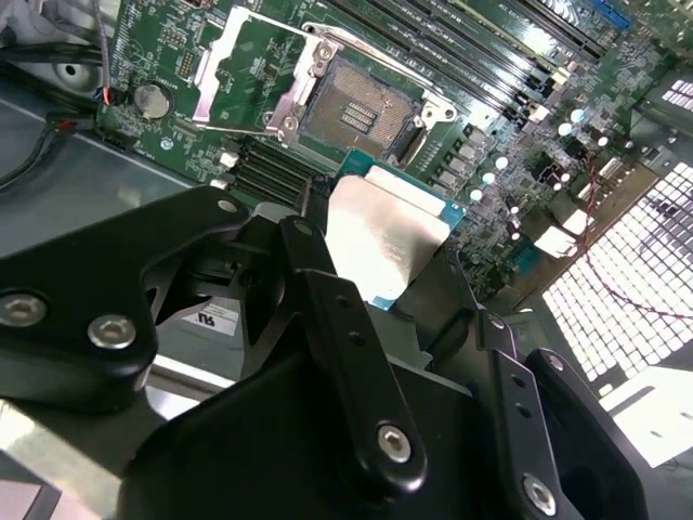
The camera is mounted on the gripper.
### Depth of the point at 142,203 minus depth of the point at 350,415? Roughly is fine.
186 mm.

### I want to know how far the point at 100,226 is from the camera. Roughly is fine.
81 mm.

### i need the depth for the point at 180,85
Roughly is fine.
253 mm.

